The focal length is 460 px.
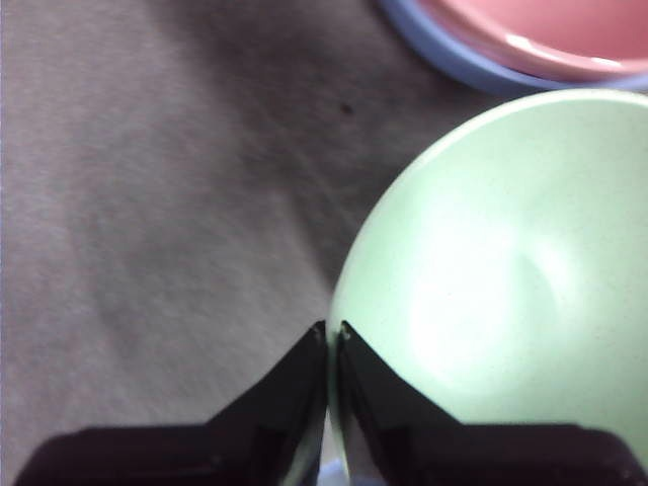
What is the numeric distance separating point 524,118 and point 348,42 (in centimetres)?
12.3

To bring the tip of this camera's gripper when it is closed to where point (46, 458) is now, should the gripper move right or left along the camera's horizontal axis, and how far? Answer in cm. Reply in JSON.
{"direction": "left", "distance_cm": 3.3}

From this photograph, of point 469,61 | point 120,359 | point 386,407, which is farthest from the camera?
point 120,359

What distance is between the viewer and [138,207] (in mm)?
218

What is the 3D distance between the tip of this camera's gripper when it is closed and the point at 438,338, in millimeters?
42

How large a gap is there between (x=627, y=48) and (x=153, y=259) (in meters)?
0.22

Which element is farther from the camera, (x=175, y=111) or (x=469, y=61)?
(x=175, y=111)

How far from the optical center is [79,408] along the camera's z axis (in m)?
0.22

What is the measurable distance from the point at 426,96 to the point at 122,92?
14.4 cm

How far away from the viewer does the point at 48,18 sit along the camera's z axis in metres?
0.22

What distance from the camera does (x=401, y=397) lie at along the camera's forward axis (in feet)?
0.29

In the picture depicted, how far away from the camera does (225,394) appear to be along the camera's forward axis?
218 mm

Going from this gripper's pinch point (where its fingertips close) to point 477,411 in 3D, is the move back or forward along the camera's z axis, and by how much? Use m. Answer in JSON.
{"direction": "forward", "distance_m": 0.019}

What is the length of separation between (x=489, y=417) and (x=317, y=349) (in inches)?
2.98

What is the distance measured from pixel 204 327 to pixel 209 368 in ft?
0.06

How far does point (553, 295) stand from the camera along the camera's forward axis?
0.15m

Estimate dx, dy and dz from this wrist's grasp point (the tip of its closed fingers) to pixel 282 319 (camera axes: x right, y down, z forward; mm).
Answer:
(-23, 9, 85)

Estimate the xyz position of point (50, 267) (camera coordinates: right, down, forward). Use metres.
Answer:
(-0.133, 0.011, 0.218)

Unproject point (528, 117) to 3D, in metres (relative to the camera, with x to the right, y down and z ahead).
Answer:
(0.052, -0.033, 0.122)

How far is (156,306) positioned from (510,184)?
0.537ft

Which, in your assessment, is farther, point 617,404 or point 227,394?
point 227,394

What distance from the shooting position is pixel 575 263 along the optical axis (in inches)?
5.99

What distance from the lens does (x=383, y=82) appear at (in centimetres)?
21.8

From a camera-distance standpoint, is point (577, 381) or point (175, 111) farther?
point (175, 111)

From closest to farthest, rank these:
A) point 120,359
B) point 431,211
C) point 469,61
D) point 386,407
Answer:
point 386,407 → point 431,211 → point 469,61 → point 120,359

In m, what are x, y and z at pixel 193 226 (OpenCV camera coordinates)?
(-0.065, -0.008, 0.218)

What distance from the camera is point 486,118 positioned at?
0.12 metres
